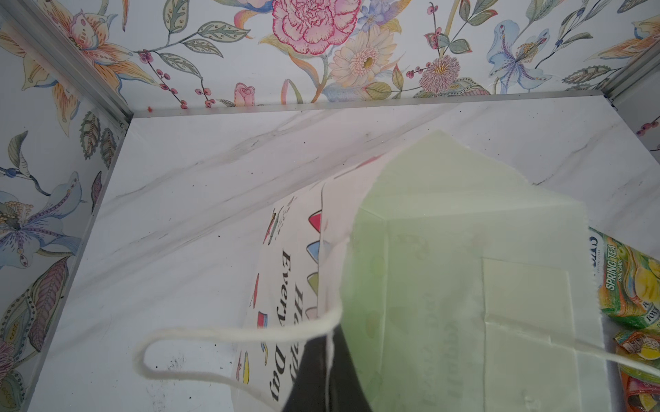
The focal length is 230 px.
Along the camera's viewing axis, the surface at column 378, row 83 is 0.541 meters out.
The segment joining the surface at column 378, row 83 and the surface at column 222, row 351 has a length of 0.569 meters.
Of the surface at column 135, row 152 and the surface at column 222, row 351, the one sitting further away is the surface at column 135, row 152.
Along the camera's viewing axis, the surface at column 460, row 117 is 0.526 meters out.
